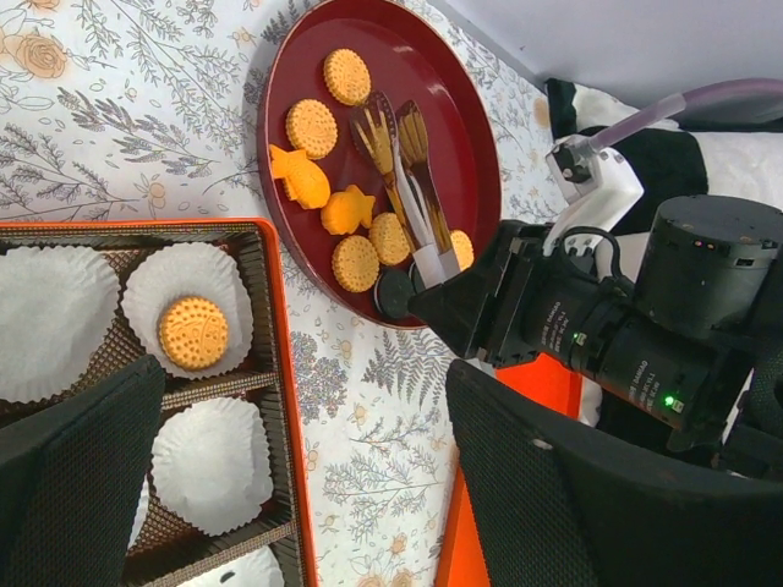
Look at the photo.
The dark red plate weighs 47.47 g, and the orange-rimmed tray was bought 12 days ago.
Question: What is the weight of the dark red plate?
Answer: 47.47 g

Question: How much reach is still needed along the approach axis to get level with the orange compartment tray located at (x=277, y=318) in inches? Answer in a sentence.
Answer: In the pointing direction, the distance still to close between the jaws and the orange compartment tray located at (x=277, y=318) is 5.5 inches.

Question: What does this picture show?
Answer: It shows a robot gripper with fork-like tips over a dark red plate of biscuits, next to an orange-rimmed tray with paper liners.

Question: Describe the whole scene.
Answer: A dark red plate holding round biscuits, fish-shaped pieces and dark round cookies sits on a surface with a floral pattern. A robot gripper with gold fork-like tips reaches over the plate. To the left is an orange-rimmed tray with compartments and white paper liners, one of which holds a round biscuit.

